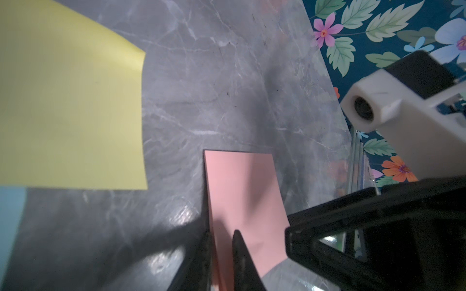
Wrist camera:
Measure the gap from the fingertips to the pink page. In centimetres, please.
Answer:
2.7 cm.
